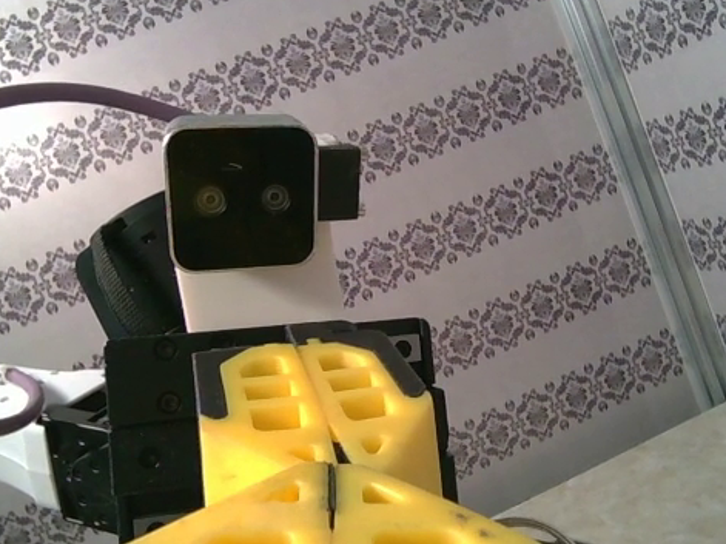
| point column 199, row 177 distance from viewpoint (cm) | 16.9 |
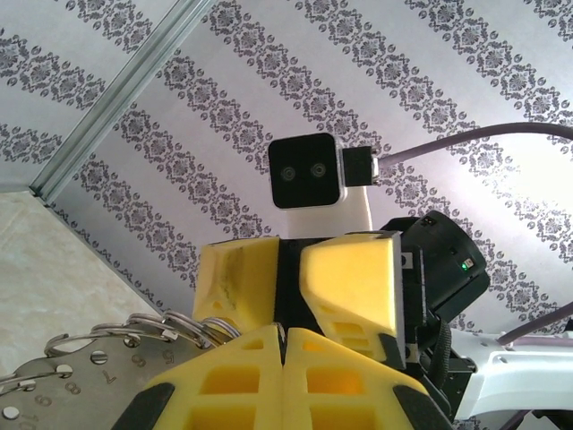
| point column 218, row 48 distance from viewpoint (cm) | 66.2 |
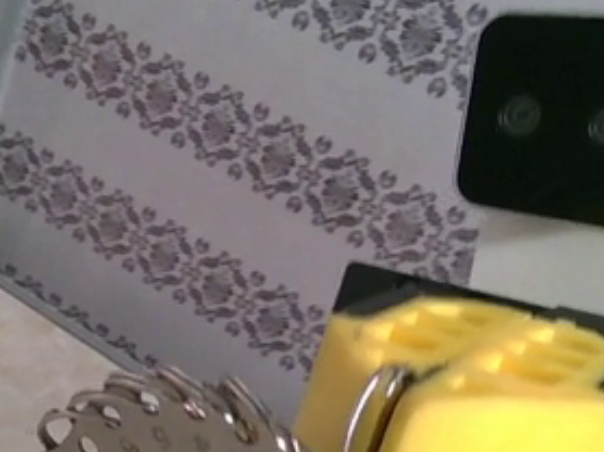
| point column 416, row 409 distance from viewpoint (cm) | 11.9 |
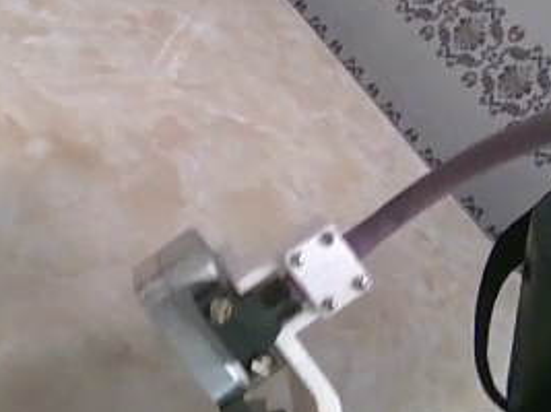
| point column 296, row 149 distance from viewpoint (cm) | 59.9 |
